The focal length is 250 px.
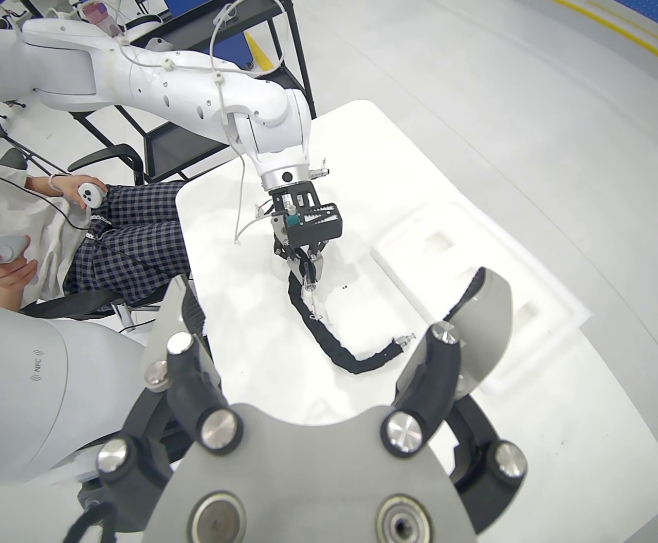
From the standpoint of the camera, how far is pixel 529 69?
1480mm

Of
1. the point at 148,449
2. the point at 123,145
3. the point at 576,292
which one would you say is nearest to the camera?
the point at 148,449

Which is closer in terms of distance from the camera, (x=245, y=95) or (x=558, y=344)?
(x=245, y=95)

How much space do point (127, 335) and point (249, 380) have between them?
63.5cm

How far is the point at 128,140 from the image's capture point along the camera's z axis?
6.536 ft

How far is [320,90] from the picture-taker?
1759 mm

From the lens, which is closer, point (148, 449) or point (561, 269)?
point (148, 449)

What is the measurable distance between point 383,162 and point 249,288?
0.429m

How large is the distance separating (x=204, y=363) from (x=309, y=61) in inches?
99.48

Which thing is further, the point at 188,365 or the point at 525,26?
the point at 525,26

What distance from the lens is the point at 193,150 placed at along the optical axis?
105.7 centimetres

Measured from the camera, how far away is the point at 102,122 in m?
2.258

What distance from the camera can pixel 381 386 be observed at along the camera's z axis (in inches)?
15.94

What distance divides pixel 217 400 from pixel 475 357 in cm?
8.4

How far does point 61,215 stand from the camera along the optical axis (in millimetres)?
639

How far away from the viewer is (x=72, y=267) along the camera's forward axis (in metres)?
0.635

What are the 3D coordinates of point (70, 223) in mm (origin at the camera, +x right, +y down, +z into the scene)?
(-696, -104, 643)

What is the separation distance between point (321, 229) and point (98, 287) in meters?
0.726

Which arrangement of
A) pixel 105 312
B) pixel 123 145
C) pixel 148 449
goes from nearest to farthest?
pixel 148 449
pixel 105 312
pixel 123 145

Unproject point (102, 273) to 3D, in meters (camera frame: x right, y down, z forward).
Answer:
(-0.596, 0.034, 0.645)

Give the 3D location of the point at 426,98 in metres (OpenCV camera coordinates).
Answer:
(0.689, -1.050, 1.528)

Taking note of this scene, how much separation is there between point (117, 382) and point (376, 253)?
0.487 m

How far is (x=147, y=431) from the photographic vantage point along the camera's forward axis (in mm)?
71
